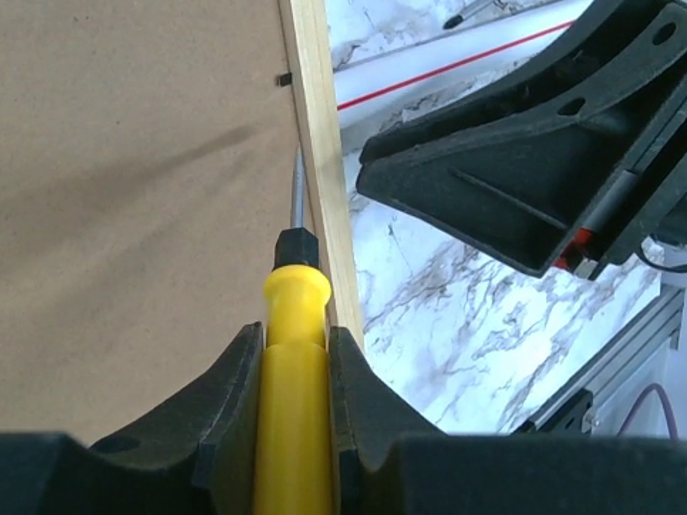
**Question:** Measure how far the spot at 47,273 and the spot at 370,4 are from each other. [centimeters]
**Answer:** Approx. 19.8 cm

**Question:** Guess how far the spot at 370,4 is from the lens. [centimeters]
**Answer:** Approx. 27.9 cm

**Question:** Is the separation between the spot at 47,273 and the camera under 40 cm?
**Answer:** Yes

